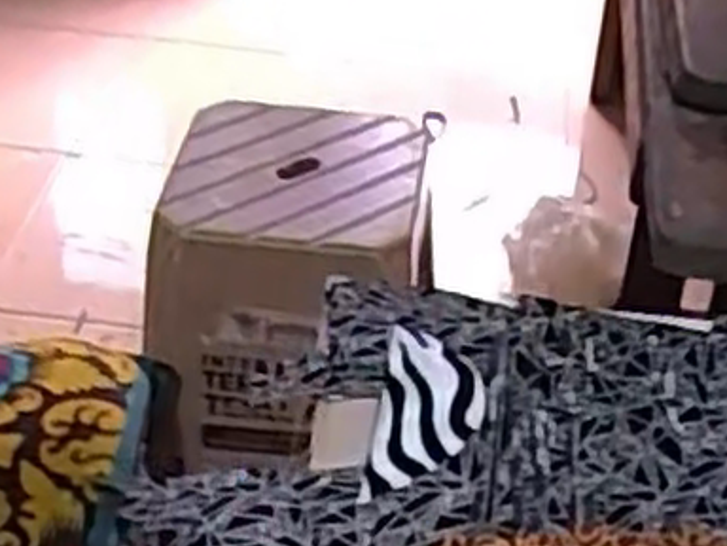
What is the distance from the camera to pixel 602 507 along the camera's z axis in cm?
64.4

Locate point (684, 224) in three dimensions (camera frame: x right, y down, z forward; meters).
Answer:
(0.207, -0.031, 0.859)

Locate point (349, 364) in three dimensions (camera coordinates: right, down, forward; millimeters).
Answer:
(-7, 48, 710)

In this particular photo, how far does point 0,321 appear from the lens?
77.33 inches

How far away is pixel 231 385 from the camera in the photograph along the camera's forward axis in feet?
4.977

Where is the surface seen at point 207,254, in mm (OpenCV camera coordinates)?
(-164, -19, 1436)

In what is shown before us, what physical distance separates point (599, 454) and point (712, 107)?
411mm

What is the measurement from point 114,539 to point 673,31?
64.6cm

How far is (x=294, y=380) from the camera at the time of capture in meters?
0.723

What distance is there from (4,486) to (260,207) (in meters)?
0.434

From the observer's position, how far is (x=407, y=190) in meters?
1.518

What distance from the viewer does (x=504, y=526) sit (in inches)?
24.41

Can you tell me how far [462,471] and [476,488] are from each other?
1.2 cm

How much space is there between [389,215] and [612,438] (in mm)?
822

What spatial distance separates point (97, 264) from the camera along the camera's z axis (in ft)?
6.855

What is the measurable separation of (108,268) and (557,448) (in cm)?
149.7

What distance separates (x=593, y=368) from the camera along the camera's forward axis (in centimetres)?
71.0

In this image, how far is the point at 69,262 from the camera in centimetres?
209.8
